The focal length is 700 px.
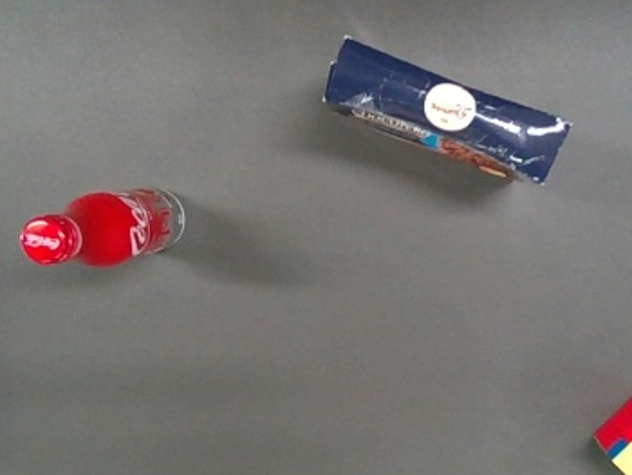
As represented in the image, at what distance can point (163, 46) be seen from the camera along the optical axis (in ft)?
1.901

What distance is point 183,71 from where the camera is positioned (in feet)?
1.901

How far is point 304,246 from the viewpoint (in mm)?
582

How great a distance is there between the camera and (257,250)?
0.586 m

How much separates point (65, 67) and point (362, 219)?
27.3 centimetres

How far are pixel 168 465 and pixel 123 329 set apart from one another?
4.94 inches

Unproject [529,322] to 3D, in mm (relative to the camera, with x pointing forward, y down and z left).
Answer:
(569, 71, -179)

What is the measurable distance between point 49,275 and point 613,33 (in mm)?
505

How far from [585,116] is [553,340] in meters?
0.185

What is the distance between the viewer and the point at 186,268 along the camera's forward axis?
23.32 inches

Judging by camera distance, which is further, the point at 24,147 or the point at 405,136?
the point at 24,147

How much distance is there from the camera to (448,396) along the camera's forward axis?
0.580 m

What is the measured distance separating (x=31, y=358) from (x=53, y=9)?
0.293 metres

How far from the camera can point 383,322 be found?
0.580 meters

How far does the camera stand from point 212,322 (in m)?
0.594

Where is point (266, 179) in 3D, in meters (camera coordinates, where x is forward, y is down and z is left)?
(0.580, -0.047, 0.040)

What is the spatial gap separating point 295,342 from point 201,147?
18.0cm

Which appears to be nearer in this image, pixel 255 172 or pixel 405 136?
pixel 405 136

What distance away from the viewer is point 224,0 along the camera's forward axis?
0.572 meters

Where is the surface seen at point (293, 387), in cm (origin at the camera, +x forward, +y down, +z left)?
(59.2, 12.9, 1.9)
